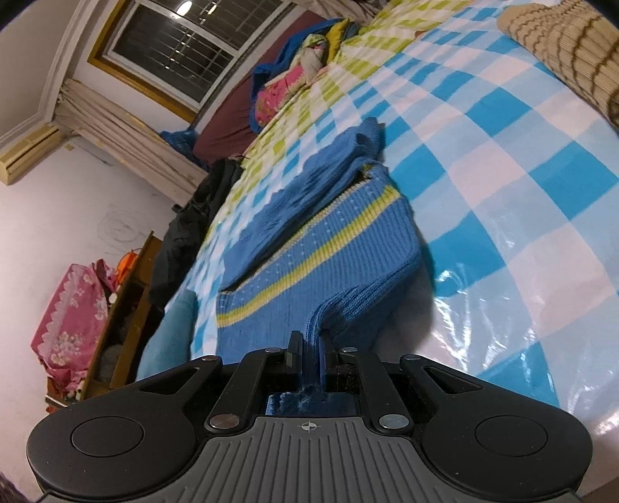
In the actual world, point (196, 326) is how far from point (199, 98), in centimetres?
roughly 247.9 cm
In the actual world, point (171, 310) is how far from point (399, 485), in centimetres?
roughly 64.2 cm
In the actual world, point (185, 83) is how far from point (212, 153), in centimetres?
roughly 80.2 cm
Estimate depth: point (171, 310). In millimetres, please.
roughly 588 mm
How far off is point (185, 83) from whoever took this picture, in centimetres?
roughly 210.4 cm
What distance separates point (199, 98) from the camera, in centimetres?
roughly 219.8 cm
